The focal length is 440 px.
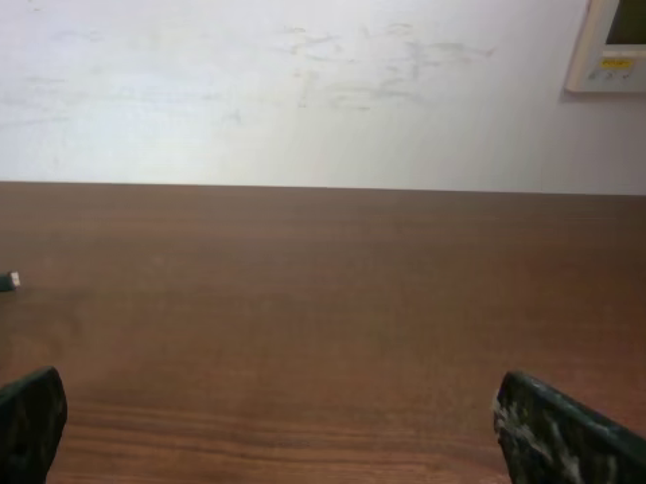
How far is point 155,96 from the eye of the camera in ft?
1.819

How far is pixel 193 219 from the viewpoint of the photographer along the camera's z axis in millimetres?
528

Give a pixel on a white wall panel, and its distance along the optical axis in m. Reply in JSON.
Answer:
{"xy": [610, 73], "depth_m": 0.559}

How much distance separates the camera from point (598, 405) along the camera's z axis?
0.320 m

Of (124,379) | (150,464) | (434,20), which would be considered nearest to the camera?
(150,464)

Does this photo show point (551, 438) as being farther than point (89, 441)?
No

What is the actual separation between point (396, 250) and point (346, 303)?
11.5 cm

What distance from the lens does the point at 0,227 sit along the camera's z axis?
0.483 m

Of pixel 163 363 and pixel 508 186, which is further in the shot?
pixel 508 186

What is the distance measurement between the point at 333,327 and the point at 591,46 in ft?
1.524

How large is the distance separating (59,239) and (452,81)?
1.675ft

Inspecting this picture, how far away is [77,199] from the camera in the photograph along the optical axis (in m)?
0.562

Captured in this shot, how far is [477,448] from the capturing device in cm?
28.1

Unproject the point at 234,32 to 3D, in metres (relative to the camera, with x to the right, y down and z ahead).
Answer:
(-0.108, -0.255, 0.522)

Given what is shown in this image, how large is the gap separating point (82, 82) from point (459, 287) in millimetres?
523

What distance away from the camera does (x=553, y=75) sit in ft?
1.853

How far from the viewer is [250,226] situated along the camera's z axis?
51.8 centimetres

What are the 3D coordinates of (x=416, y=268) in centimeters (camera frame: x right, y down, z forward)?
(9.5, 2.7, 46.0)
